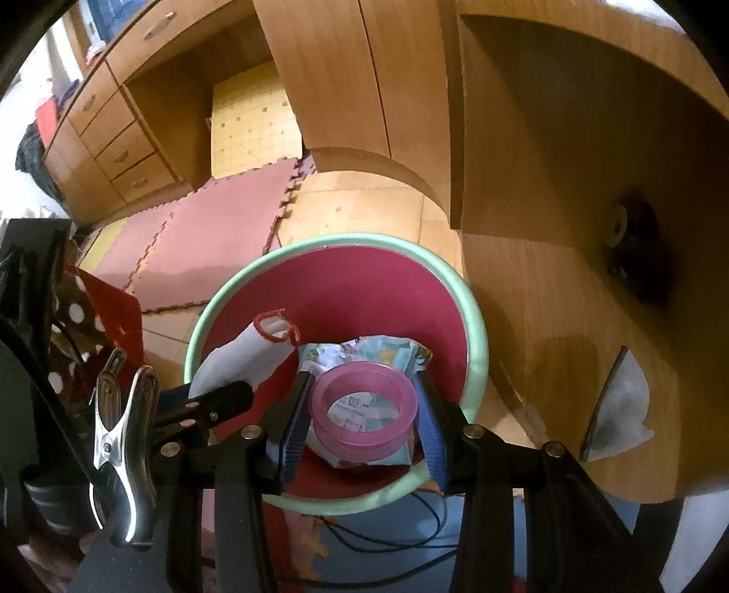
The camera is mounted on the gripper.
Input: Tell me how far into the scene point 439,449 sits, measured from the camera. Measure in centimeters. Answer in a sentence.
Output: The distance from the camera to point 439,449 is 7.6 centimeters.
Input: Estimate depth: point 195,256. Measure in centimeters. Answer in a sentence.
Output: The distance between the lens and point 195,256 is 70.1 centimeters.
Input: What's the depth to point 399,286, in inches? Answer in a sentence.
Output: The camera is separated from point 399,286 by 11.1 inches.
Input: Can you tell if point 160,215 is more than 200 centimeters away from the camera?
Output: No
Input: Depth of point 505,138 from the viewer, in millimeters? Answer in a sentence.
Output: Point 505,138 is at a depth of 255 millimeters.
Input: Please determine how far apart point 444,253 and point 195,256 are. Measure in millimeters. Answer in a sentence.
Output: The straight-line distance between point 444,253 and point 195,256 is 676 millimeters.
